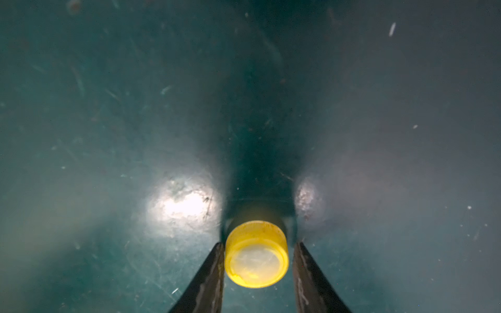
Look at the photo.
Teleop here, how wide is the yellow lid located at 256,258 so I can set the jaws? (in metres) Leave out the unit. 0.030
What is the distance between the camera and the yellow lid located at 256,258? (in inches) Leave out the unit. 3.3
